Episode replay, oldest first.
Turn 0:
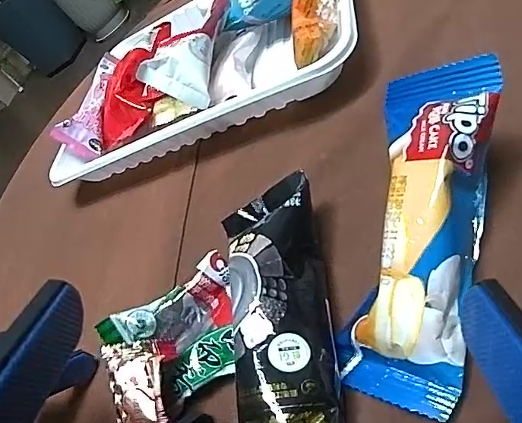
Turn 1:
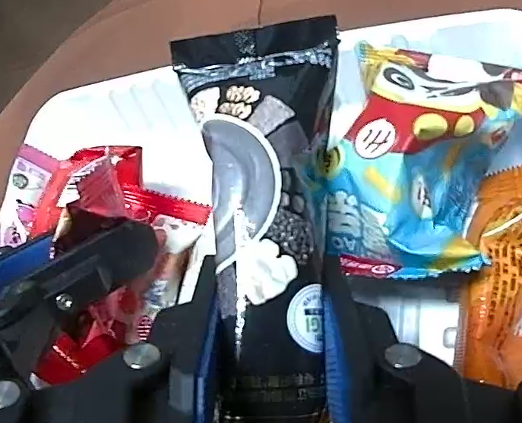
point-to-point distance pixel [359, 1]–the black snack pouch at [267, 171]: 144 millimetres
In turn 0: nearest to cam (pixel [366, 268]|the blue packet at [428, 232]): the blue packet at [428, 232]
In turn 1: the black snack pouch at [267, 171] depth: 112 millimetres
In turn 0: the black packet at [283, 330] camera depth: 168 millimetres
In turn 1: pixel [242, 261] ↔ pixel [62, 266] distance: 56 millimetres
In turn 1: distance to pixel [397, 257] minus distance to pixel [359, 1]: -99 millimetres
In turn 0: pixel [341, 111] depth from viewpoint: 247 millimetres
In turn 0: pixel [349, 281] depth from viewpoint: 192 millimetres
